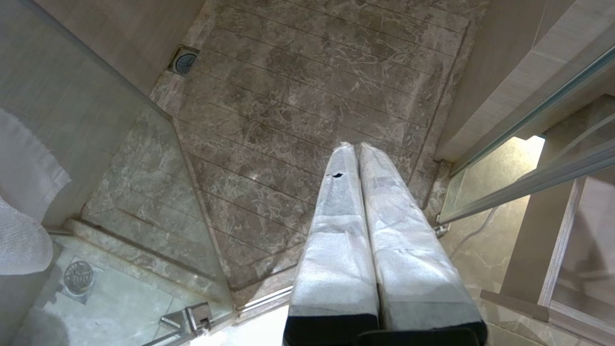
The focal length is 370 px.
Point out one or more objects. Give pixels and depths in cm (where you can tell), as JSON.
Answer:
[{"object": "glass panel", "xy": [75, 152]}, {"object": "marble shower floor", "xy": [313, 78], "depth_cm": 106.7}]

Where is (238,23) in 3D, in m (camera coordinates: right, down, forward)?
(-0.212, -0.457, 1.148)

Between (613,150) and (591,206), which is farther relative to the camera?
(591,206)

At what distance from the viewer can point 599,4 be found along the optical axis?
0.352 meters

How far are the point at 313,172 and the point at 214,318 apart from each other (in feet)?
1.407

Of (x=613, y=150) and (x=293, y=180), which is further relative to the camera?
(x=293, y=180)

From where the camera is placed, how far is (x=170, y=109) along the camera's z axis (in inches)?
42.70

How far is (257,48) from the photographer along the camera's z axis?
111.3cm

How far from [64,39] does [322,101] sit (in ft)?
1.994

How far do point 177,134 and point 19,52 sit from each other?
0.517 metres

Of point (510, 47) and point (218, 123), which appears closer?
point (510, 47)

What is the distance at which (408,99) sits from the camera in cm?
102.6

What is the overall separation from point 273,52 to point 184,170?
425mm

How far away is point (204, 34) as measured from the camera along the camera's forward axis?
1147 millimetres

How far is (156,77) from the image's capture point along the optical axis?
1.102 metres

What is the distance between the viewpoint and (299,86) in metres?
1.063

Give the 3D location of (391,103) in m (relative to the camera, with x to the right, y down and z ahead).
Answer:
(0.233, -0.193, 1.027)

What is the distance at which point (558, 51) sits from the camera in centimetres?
42.6
